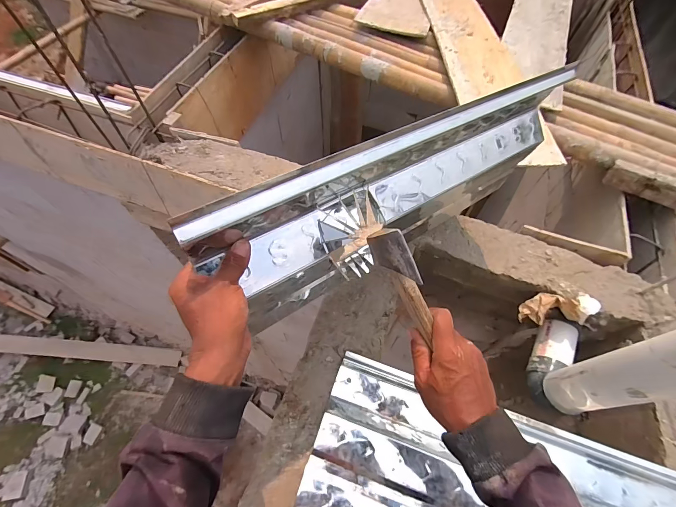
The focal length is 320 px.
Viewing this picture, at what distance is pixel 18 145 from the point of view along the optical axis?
99.8 cm

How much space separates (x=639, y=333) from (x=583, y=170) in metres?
0.651

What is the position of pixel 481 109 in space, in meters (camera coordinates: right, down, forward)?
(0.179, -0.179, 0.404)

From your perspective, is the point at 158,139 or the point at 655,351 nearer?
the point at 655,351

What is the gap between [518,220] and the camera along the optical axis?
154.8 cm

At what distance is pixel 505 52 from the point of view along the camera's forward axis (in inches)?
38.53

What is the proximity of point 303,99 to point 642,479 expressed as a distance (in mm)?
1904

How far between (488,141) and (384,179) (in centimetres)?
20.5

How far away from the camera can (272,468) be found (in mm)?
527

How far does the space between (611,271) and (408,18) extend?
99.9cm

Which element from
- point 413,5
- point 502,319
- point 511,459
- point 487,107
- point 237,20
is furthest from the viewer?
point 413,5

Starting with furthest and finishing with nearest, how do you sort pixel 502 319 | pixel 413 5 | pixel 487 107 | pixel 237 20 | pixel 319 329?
1. pixel 413 5
2. pixel 237 20
3. pixel 502 319
4. pixel 319 329
5. pixel 487 107

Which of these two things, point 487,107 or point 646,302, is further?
point 646,302

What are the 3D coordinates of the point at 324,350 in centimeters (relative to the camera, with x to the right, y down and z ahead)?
(-2.6, 18.7, 62.5)

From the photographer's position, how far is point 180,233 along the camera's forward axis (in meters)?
0.266

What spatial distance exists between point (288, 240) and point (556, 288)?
0.625m

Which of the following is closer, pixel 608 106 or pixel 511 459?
pixel 511 459

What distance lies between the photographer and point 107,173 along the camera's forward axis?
0.985 metres

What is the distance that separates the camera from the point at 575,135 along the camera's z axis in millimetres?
847

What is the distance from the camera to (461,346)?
0.335m

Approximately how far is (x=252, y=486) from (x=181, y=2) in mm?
1547

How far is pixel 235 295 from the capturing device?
30.1 cm

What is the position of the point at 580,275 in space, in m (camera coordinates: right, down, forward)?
(0.536, 0.049, 0.717)
